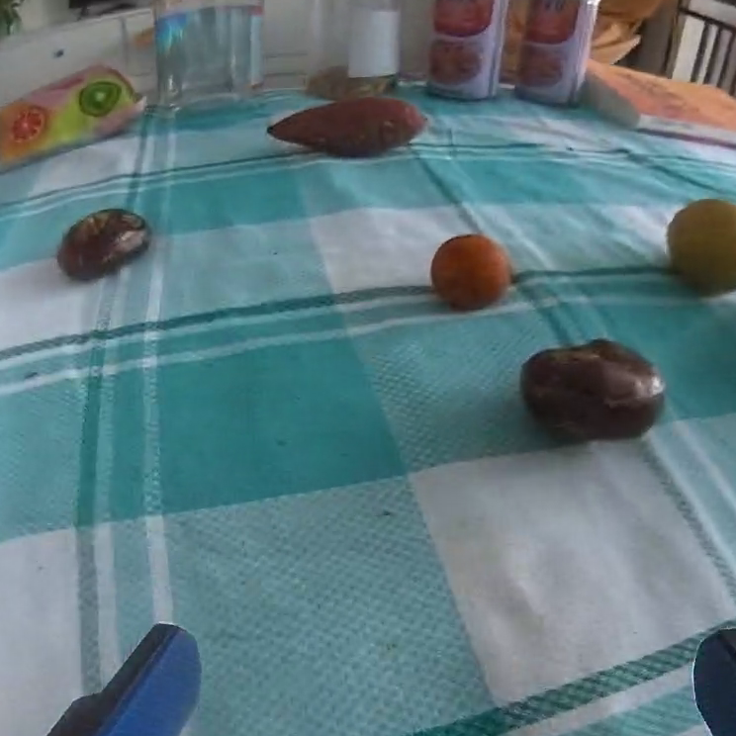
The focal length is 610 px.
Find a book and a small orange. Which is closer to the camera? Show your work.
Book: at (651, 104), depth ≈ 47.2 cm
Small orange: at (470, 274), depth ≈ 23.5 cm
Compare the depths: 23.5 < 47.2
Closer: small orange
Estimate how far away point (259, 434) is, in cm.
18.9
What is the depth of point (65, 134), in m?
0.341
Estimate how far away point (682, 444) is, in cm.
20.6
